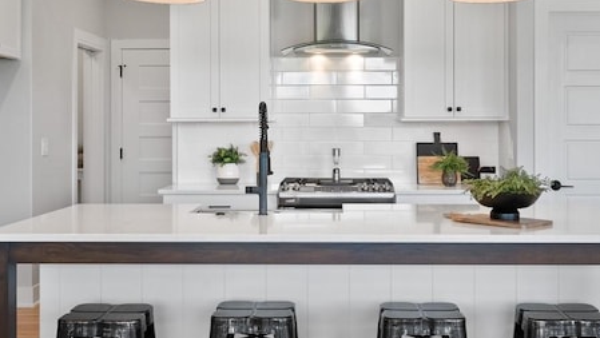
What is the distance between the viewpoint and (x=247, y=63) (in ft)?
17.5

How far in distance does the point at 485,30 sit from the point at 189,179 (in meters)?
2.45

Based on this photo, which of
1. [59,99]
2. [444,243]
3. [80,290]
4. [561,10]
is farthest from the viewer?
[59,99]

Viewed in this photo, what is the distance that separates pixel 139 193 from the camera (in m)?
7.31

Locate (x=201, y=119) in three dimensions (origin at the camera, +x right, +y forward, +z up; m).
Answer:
(-0.70, 5.37, 0.35)

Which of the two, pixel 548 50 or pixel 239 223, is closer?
pixel 239 223

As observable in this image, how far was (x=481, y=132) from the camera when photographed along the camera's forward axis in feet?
18.4

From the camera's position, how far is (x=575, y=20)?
201 inches

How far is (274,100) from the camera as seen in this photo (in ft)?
18.6

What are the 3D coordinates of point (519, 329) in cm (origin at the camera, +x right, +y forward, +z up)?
(90, 309, -66)

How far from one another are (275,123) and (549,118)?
1.98m

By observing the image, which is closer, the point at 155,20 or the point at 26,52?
the point at 26,52

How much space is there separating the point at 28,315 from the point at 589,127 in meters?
4.16

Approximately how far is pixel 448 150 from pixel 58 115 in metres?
3.13

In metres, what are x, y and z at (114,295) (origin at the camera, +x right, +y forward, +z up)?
(-0.81, 3.32, -0.55)

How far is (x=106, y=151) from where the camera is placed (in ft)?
23.9

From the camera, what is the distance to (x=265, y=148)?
3.44 meters

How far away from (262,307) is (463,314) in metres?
0.86

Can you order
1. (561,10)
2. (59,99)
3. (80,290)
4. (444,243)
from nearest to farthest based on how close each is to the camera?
(444,243)
(80,290)
(561,10)
(59,99)

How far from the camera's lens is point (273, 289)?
3300 millimetres

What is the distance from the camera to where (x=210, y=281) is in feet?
10.8

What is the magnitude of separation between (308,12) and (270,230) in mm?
3100
